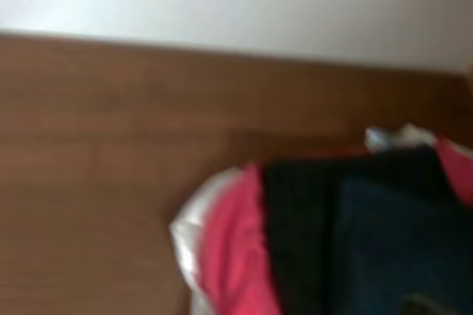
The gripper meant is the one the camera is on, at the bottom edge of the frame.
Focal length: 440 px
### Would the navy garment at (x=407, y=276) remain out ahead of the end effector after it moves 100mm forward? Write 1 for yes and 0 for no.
1

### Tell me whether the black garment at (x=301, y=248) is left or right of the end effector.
Pretty sure it's right.

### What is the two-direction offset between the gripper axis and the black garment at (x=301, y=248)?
It's 9.8cm right and 16.3cm down.

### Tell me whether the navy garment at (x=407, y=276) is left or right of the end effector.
For the navy garment at (x=407, y=276), it's right.

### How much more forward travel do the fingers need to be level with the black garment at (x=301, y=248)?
Still 24.2cm.

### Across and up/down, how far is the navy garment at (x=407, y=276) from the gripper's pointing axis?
Move the gripper 19.5cm right and 19.1cm down.

